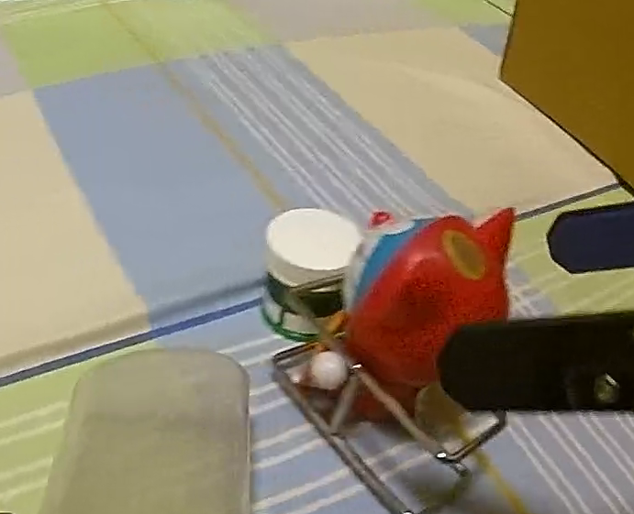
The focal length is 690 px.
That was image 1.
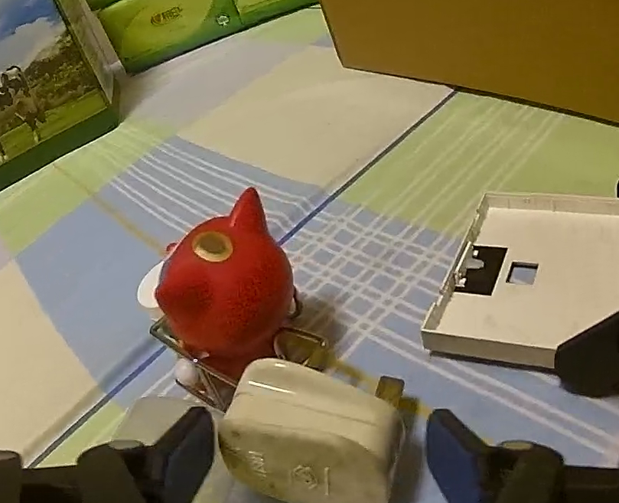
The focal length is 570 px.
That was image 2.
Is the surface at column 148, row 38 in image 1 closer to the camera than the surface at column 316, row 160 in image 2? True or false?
False

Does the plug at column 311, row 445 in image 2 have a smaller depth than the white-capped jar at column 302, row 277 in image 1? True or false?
True

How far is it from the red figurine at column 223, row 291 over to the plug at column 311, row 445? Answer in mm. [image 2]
55mm

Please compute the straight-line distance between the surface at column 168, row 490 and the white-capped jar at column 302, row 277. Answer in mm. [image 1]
90mm

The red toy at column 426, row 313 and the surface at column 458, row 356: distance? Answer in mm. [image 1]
26mm

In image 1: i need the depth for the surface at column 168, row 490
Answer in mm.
133mm

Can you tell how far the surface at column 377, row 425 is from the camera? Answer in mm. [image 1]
202mm

